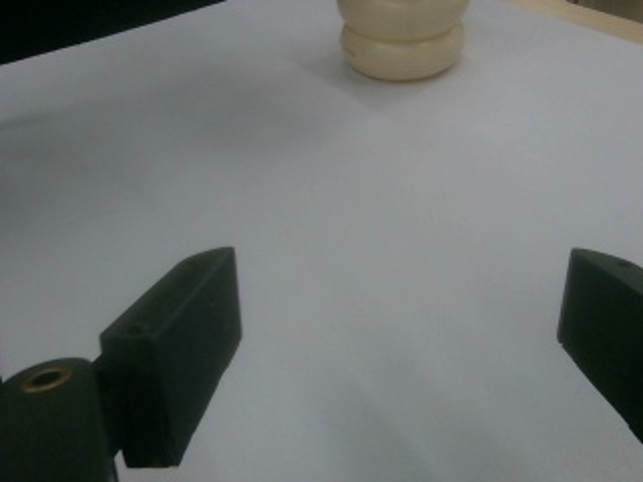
farther from camera (pixel 637,151 vs pixel 593,292) - Pixel 637,151
pixel 153,161 distance to camera - 30.7 centimeters
3D distance between pixel 153,161 and pixel 637,151 - 31.9 centimeters
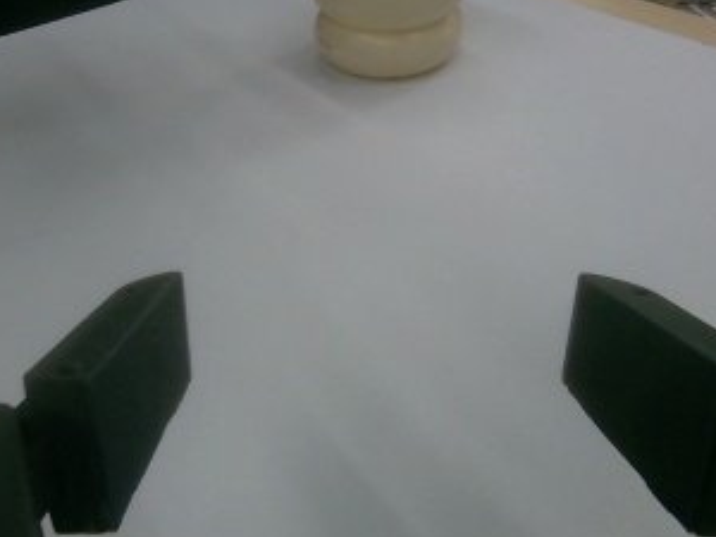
farther from camera (pixel 125,383 vs pixel 421,263) - Pixel 421,263
pixel 671,249 distance to camera - 24.1 centimeters
3D distance between pixel 421,263 and pixel 196,232 - 11.1 centimeters
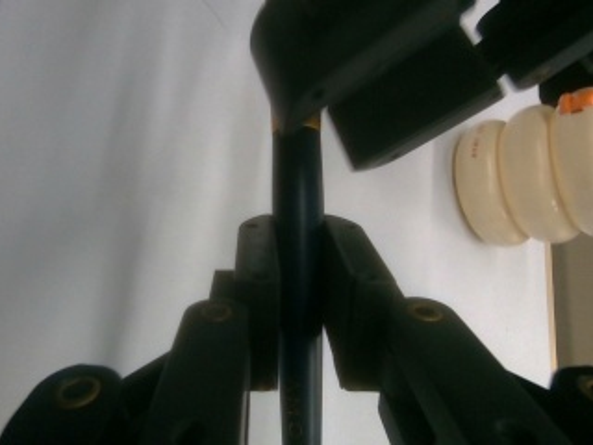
farther from camera (pixel 167,28 vs pixel 267,319) - Pixel 167,28
pixel 60,21 distance to camera - 12.8 centimeters
3D distance between pixel 267,319 and pixel 76,201 - 8.9 centimeters
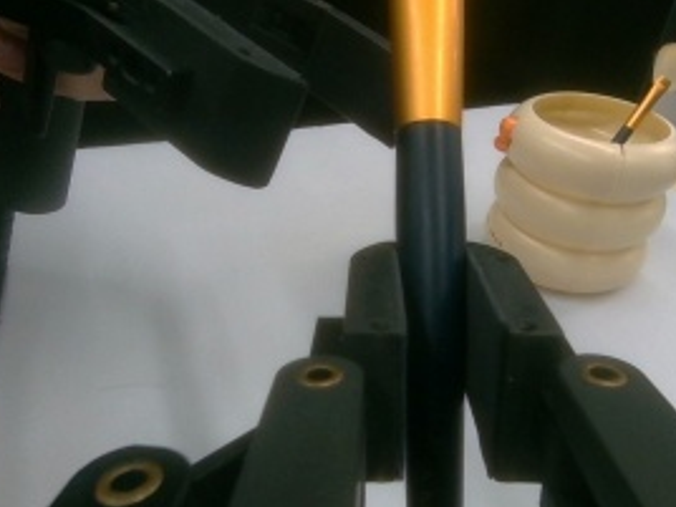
farther from camera (pixel 235,54 vs pixel 321,218) - Pixel 321,218
pixel 334,225 distance to camera - 38.2 centimeters
3D distance between pixel 334,225 and pixel 432,182 - 29.5 centimeters
